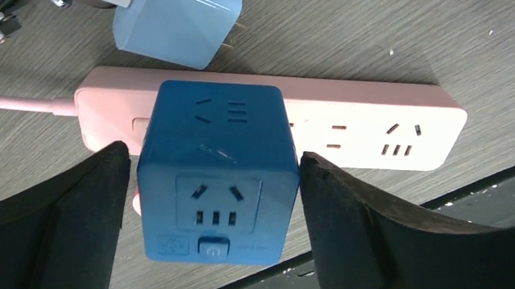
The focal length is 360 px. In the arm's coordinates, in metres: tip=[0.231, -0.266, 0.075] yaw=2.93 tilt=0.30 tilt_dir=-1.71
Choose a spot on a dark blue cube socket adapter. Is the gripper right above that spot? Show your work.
Dark blue cube socket adapter: at (218, 177)
Spot straight below the gripper: (215, 156)
Error right in the image ≈ 0.002 m
Error up in the image ≈ 0.011 m (as if seen from straight overhead; perspective puts the point's pixel below the landing spot)
Image right, in the arm's axes = (cos(yaw), sin(yaw)) = (cos(2.93), sin(2.93)) = (-0.978, 0.210)
Image up, in the arm's axes = (-sin(yaw), cos(yaw)) = (-0.210, -0.978)
Move = error right × image right + error up × image up = 0.002 × (-0.978, 0.210) + 0.011 × (-0.210, -0.978) = (-0.004, -0.010) m
Goal = tip + move = (0.231, -0.266) + (-0.004, -0.010) = (0.227, -0.276) m
Length of the move = √((-0.004)² + (-0.010)²) = 0.011 m
Lined up (within 0.02 m)? 0.011 < 0.02, so yes
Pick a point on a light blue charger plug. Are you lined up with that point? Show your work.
Light blue charger plug: at (172, 27)
Spot straight below the gripper: (215, 156)
Error right in the image ≈ -0.019 m
Error up in the image ≈ 0.045 m
Image right, in the arm's axes = (cos(yaw), sin(yaw)) = (cos(2.93), sin(2.93)) = (-0.978, 0.210)
Image up, in the arm's axes = (-sin(yaw), cos(yaw)) = (-0.210, -0.978)
Move = error right × image right + error up × image up = -0.019 × (-0.978, 0.210) + 0.045 × (-0.210, -0.978) = (0.009, -0.048) m
Goal = tip + move = (0.231, -0.266) + (0.009, -0.048) = (0.240, -0.314) m
Length of the move = √(0.009² + (-0.048)²) = 0.049 m
Lined up (within 0.02 m)? 0.049 ≥ 0.02, so no
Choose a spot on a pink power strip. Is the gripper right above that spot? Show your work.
Pink power strip: at (375, 126)
Spot straight below the gripper: (215, 156)
Error right in the image ≈ 0.083 m
Error up in the image ≈ -0.009 m (as if seen from straight overhead; perspective puts the point's pixel above the landing spot)
Image right, in the arm's axes = (cos(yaw), sin(yaw)) = (cos(2.93), sin(2.93)) = (-0.978, 0.210)
Image up, in the arm's axes = (-sin(yaw), cos(yaw)) = (-0.210, -0.978)
Move = error right × image right + error up × image up = 0.083 × (-0.978, 0.210) + (-0.009) × (-0.210, -0.978) = (-0.079, 0.026) m
Goal = tip + move = (0.231, -0.266) + (-0.079, 0.026) = (0.152, -0.240) m
Length of the move = √((-0.079)² + 0.026²) = 0.083 m
Lined up (within 0.02 m)? 0.083 ≥ 0.02, so no
